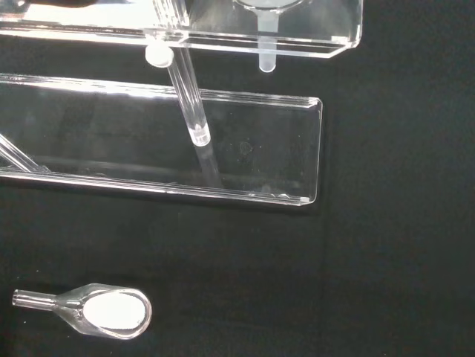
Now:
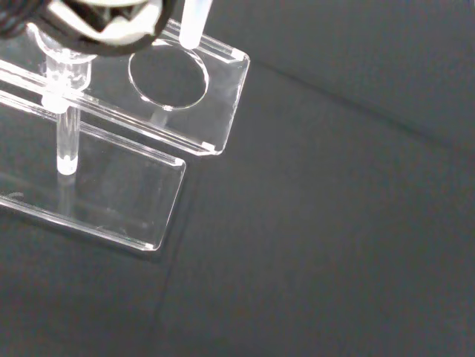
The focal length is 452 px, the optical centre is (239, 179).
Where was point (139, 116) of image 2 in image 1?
[247, 30]
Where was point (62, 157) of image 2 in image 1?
[193, 127]
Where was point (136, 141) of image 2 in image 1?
[262, 92]
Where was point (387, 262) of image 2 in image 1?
out of view
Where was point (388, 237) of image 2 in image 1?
out of view
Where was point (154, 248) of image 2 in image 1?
[310, 200]
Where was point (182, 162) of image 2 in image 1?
[317, 100]
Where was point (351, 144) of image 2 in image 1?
out of view
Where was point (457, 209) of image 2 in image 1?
out of view
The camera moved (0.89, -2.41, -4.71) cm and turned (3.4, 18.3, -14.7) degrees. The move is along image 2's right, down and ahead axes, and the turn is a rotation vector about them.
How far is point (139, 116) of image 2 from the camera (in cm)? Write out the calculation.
Match in image 1: (247, 30)
Lens distortion: small
Without the rotation = (247, 30) rotated by (-3.4, -18.3, 14.7) degrees = (137, 43)
Disparity in y = 43 - 116 = -73 px
Pixels from centre = 43 - 179 = -136 px
Depth = (focal length * move down - pixels from centre * move ahead) / disparity = (452 * (-2.41) - (-136) * (-4.71)) / (-73) = (-1089.32 - 640.56) / (-73) = -1729.88 / (-73) = 23.7 cm
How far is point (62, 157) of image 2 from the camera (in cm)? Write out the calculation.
Match in image 1: (193, 127)
Lens distortion: small
Without the rotation = (193, 127) rotated by (-3.4, -18.3, 14.7) degrees = (52, 120)
Disparity in y = 120 - 157 = -37 px
Pixels from centre = 120 - 179 = -59 px
Depth = (focal length * move down - pixels from centre * move ahead) / disparity = (452 * (-2.41) - (-59) * (-4.71)) / (-37) = (-1089.32 - 277.89) / (-37) = -1367.21 / (-37) = 37.0 cm
